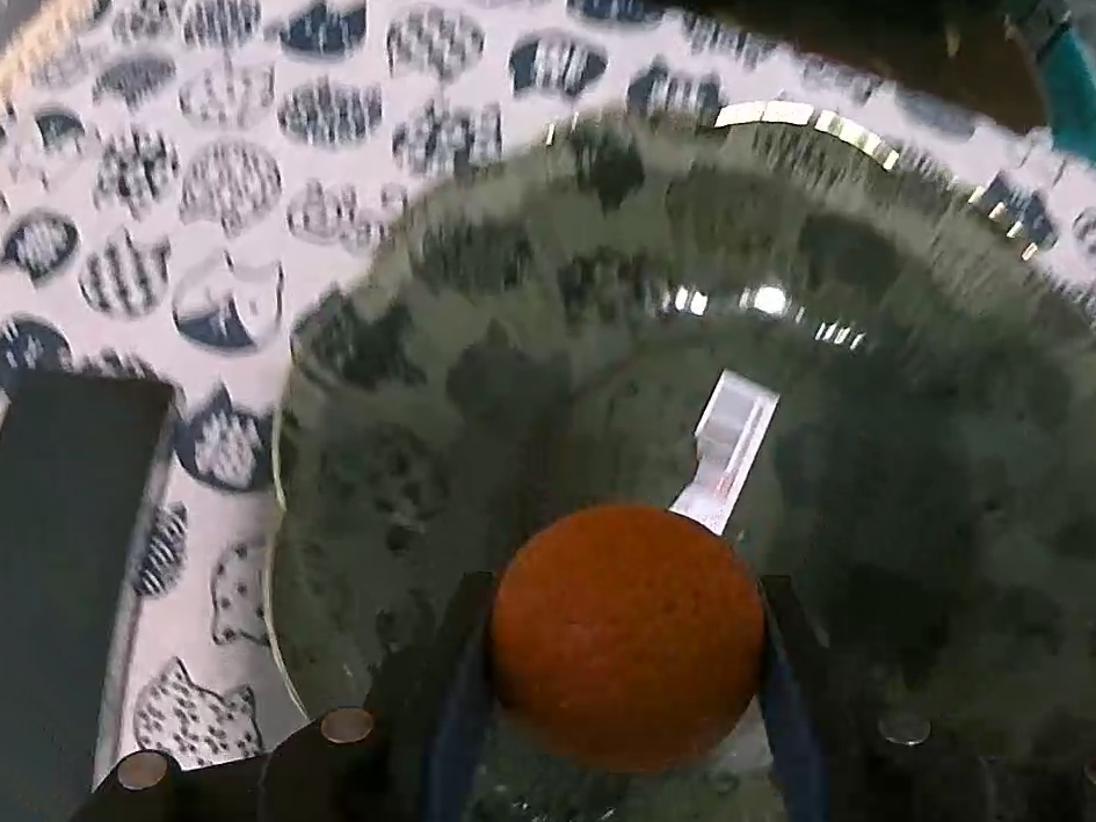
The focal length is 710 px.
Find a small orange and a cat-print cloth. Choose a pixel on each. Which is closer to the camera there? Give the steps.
Small orange: at (628, 626), depth ≈ 9.4 cm
Cat-print cloth: at (209, 160), depth ≈ 23.2 cm
Depths: 9.4 < 23.2
Closer to the camera: small orange
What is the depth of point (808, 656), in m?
0.091
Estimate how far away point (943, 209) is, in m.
0.214
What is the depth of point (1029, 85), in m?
0.414
